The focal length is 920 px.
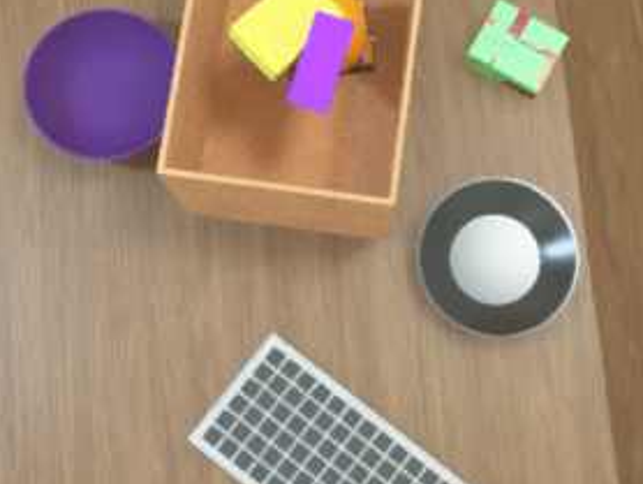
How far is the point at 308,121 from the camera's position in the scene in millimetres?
956

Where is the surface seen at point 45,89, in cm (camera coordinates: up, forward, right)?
(15.2, 94.0, -27.4)

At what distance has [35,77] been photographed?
930mm

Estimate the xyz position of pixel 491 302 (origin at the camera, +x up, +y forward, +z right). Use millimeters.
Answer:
(-61, 920, 172)

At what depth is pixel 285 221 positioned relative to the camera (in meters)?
0.91

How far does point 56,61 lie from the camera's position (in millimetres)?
946

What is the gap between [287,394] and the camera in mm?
895

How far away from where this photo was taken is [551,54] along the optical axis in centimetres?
93.7

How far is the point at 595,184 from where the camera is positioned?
1.79 meters

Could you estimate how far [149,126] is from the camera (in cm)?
95.1
